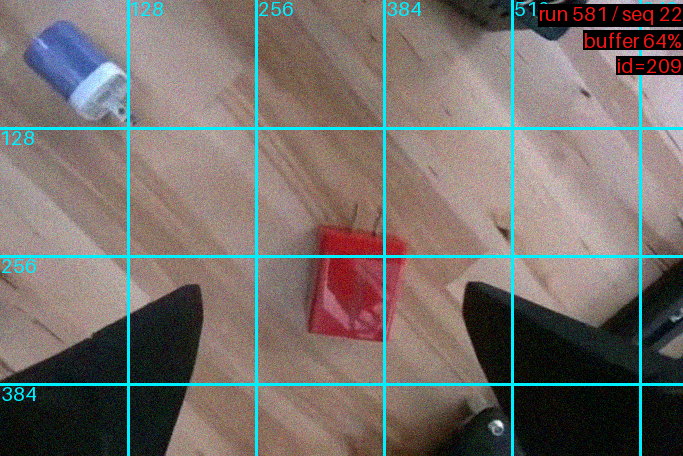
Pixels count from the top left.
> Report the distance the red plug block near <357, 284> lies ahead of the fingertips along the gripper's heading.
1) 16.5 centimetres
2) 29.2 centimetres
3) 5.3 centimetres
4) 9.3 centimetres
4) 9.3 centimetres
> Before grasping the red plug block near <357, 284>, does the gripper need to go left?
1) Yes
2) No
2) No
